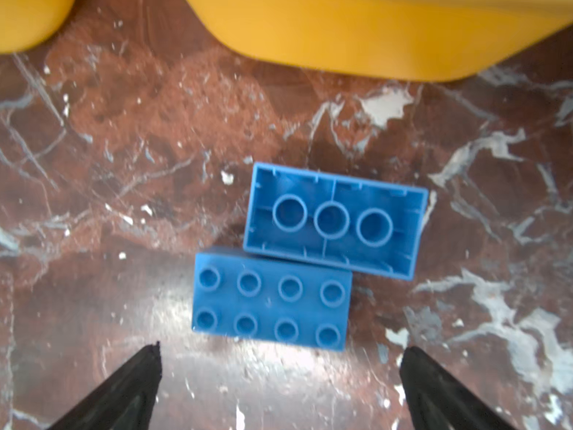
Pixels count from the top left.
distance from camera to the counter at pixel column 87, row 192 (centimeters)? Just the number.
12.0
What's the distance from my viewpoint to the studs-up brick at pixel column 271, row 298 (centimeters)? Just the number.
10.0
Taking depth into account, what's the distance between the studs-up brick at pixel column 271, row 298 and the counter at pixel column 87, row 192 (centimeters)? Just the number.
10.4
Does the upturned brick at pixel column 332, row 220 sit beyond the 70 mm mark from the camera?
yep
